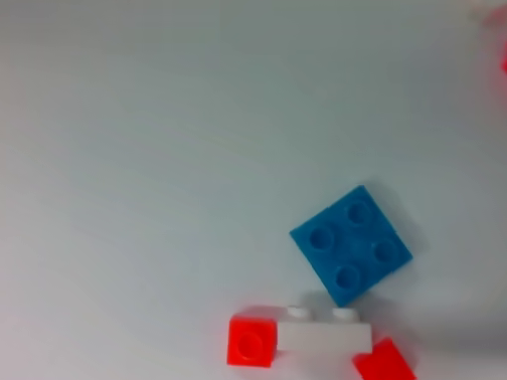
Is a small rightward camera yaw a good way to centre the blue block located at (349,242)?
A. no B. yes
B
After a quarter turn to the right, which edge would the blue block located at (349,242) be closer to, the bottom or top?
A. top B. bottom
B
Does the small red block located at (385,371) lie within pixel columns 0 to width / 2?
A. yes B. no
B
